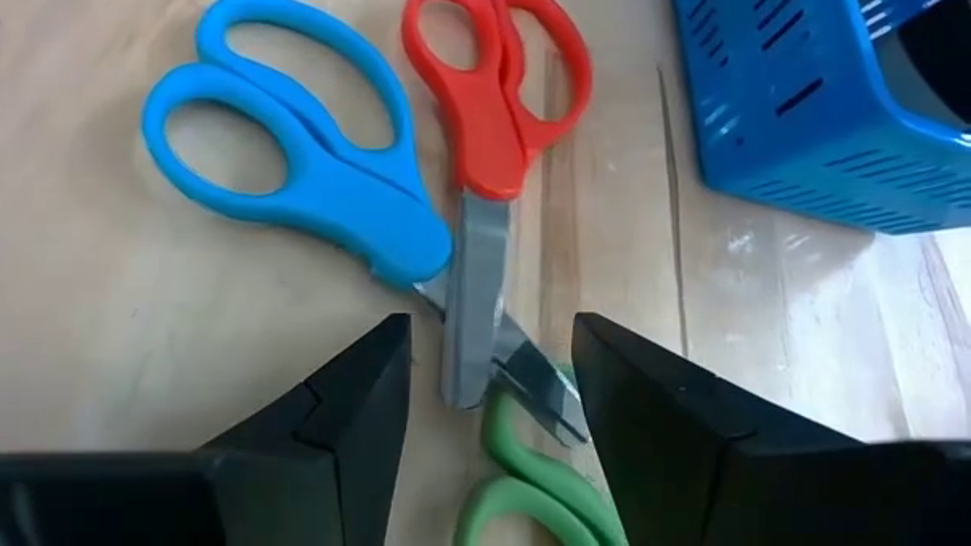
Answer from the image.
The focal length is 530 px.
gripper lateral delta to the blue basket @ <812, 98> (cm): right 7.3
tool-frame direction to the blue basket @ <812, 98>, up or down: up
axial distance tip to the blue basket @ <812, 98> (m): 0.032
